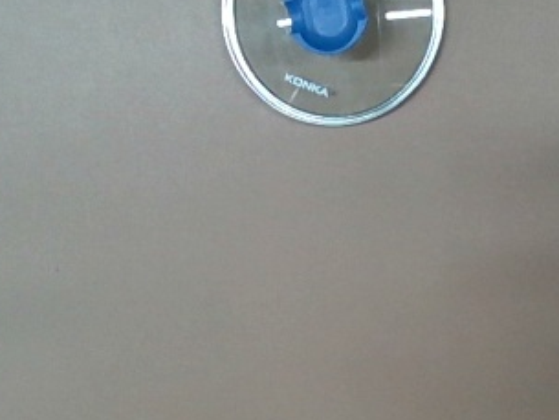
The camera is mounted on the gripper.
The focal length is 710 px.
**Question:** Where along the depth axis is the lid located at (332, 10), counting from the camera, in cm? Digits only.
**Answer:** 51.1

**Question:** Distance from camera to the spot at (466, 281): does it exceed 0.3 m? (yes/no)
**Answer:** yes

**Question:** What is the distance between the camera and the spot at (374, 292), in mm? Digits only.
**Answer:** 597

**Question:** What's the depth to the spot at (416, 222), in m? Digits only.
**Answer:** 0.581

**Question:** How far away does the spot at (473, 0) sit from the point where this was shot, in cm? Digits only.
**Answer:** 54.2

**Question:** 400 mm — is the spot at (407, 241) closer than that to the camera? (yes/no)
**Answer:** no

